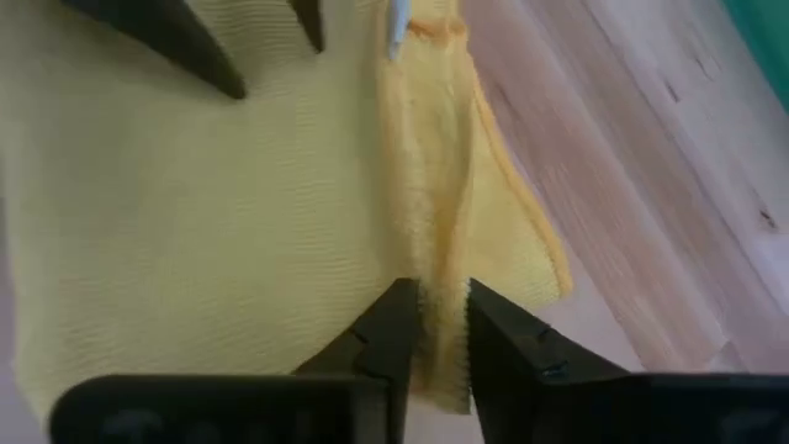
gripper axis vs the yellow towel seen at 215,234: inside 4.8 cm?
no
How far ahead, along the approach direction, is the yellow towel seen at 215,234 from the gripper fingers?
0.5 in
